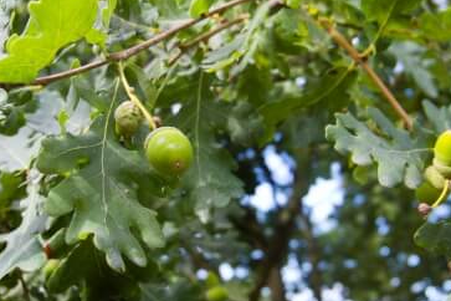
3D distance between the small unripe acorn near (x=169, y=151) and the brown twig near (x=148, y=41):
5cm
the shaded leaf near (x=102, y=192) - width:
6cm
